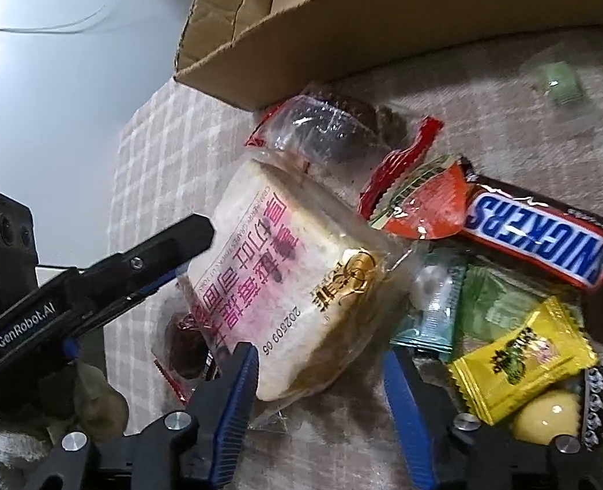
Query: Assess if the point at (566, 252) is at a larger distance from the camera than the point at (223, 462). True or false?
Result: True.
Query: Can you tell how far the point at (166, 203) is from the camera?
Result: 0.334 metres.
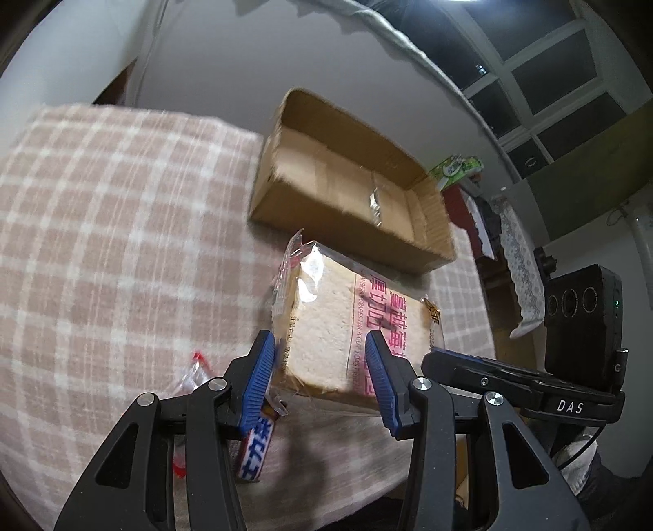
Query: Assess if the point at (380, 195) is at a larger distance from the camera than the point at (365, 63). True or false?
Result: False.
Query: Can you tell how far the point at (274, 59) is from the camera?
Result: 0.451 metres.
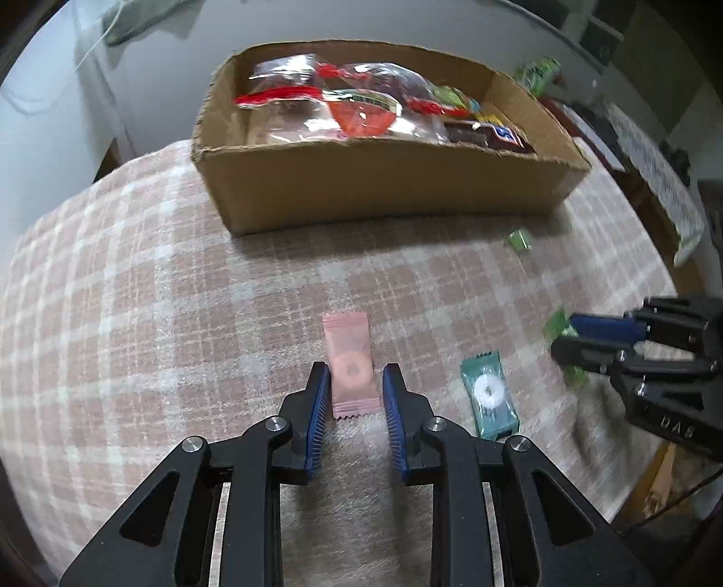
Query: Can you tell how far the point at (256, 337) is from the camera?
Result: 0.127 metres.
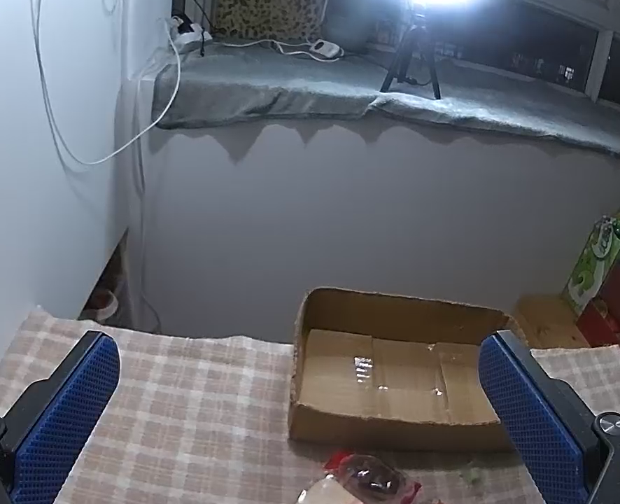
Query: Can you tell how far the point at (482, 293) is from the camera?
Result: 1.007 metres.
